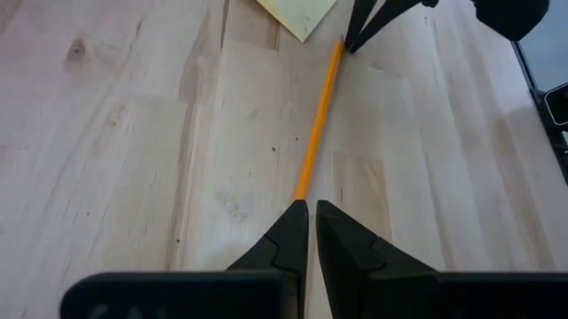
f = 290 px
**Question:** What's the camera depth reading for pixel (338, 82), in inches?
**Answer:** About 9.3 in

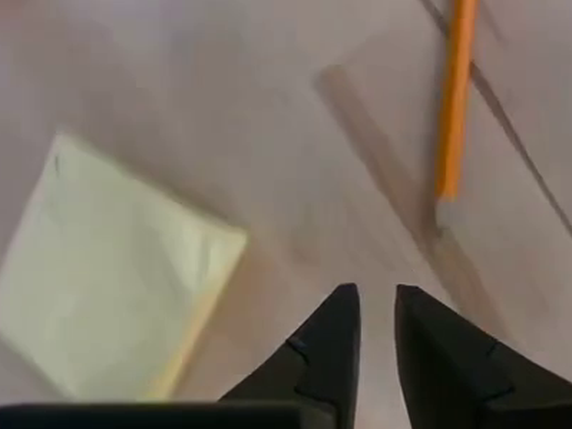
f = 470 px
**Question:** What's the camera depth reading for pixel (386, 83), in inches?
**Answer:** About 6.0 in

